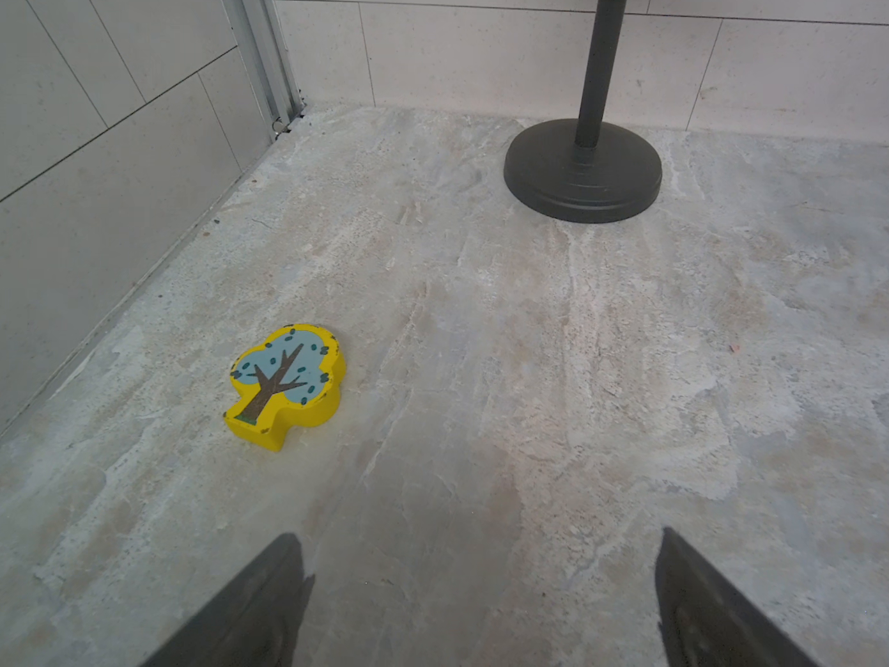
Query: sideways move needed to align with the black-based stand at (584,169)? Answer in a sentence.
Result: The sideways correction needed to align the end effector with the black-based stand at (584,169) is 7.3 cm right.
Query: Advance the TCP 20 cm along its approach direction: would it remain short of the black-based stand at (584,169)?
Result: yep
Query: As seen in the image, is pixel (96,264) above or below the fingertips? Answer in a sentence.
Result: Pixel (96,264) appears above the fingertips in the image.
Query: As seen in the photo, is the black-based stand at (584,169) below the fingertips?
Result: Nope.
